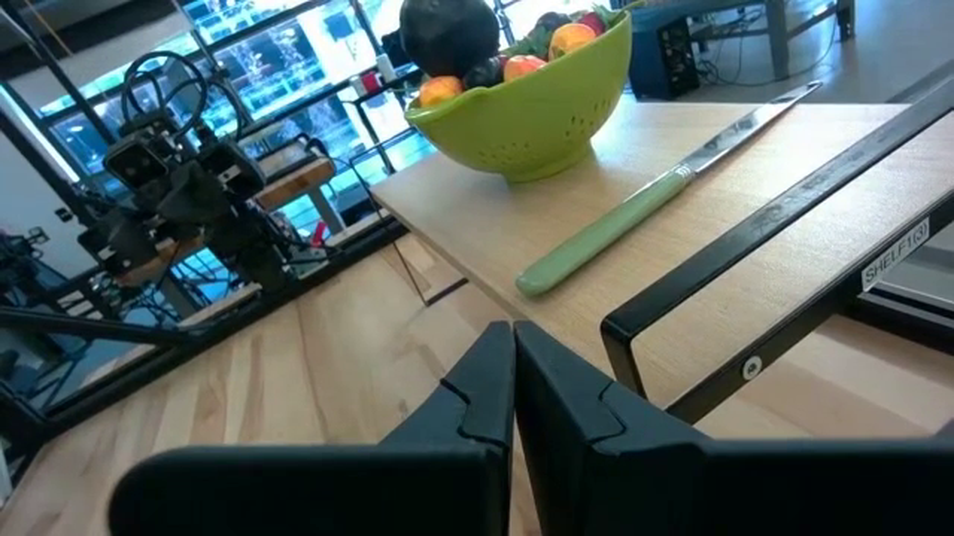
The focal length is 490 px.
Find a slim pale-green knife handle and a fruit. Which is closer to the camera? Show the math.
Slim pale-green knife handle: at (591, 240), depth ≈ 20.9 cm
Fruit: at (438, 91), depth ≈ 27.7 cm
Comparison: 20.9 < 27.7
Closer to the camera: slim pale-green knife handle
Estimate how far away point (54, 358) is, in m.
3.432
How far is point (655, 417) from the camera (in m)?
0.065
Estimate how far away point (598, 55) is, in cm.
25.6
